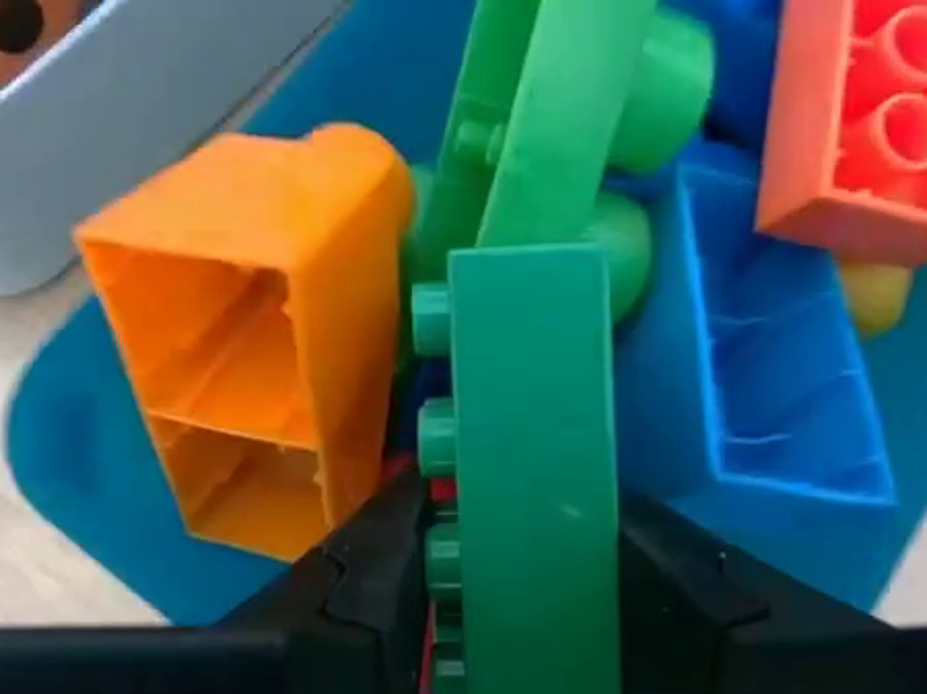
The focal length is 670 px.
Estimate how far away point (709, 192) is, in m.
0.12
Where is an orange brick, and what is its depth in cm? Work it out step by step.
Pixel: (264, 349)
Opposite edges: (134, 394), (398, 293)
Size in pixels = √((398 − 134)² + (394 − 293)²) = 283 px
Actual size ≈ 4.4 cm
Distance from the camera = focal length × actual size ÷ size in pixels = 670 × 4.4 ÷ 283 = 10.4 cm
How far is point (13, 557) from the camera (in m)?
0.17
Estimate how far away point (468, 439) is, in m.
0.08
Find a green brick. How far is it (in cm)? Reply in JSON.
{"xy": [528, 433], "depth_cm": 8.2}
